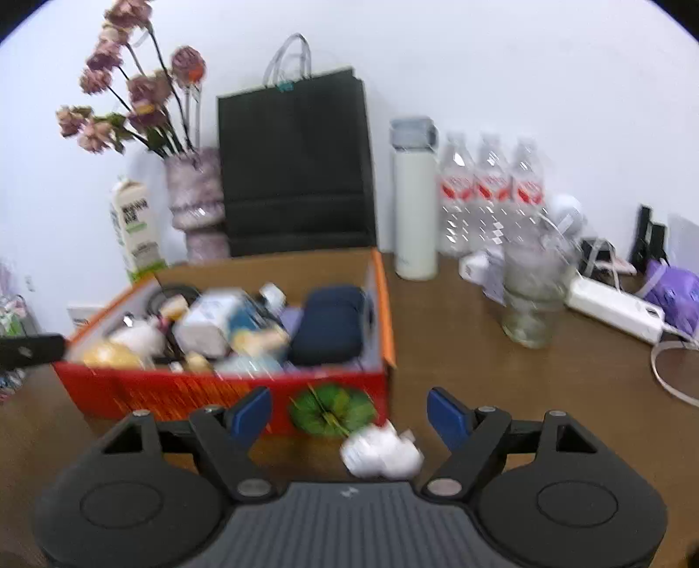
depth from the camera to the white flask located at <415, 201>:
41.7 cm
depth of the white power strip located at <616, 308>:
30.4 cm
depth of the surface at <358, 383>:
19.2 cm
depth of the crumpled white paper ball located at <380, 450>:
18.7 cm
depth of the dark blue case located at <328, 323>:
30.7 cm
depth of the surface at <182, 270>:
40.6 cm
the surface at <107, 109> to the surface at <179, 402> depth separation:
31.4 cm
